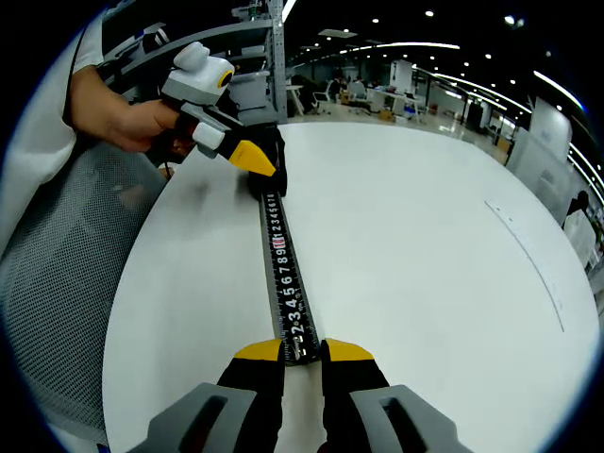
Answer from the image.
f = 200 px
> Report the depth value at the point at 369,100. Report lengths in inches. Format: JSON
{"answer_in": 148.1}
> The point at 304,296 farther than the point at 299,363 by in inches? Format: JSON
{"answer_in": 1.3}
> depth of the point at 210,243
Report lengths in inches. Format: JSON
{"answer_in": 7.8}
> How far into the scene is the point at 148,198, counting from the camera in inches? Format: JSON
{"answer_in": 10.6}
